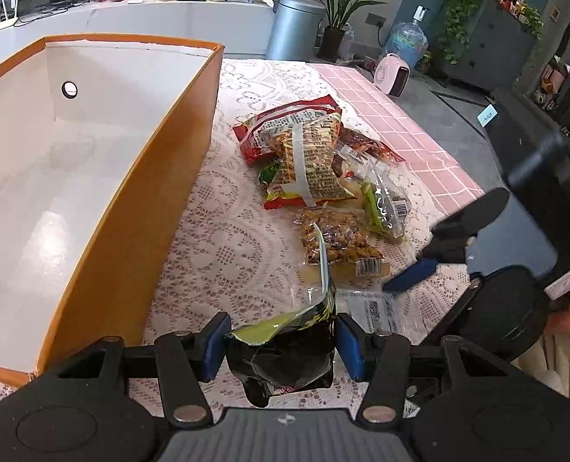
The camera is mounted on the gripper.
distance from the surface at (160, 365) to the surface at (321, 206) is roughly 21.8 centimeters
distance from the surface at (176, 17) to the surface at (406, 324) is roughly 164.7 centimeters
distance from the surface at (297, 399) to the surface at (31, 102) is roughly 38.0 centimeters
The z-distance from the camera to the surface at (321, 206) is 27.8 centimeters.
